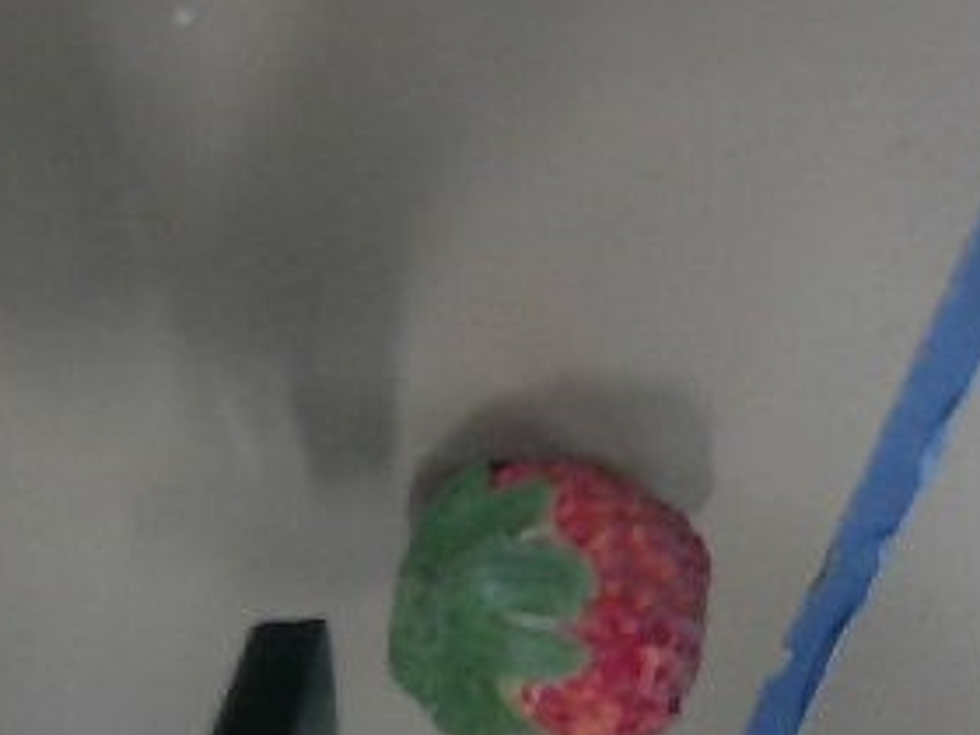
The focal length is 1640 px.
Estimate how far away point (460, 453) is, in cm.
17.1
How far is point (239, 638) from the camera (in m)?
0.183
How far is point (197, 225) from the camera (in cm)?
13.8
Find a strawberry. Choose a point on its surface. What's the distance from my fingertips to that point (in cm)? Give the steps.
Where the fingertips would meet: at (666, 690), depth ≈ 15.9 cm
Strawberry: at (547, 614), depth ≈ 15.7 cm
Ahead = object depth - fingertip depth = 15.7 - 15.9 = -0.2 cm
Right of the fingertips ≈ -1.2 cm
Down from the fingertips ≈ -0.8 cm
Total distance = sqrt(ahead^2 + right^2 + down^2) = sqrt((-0.2)^2 + (-1.2)^2 + (-0.8)^2) = 1.5 cm
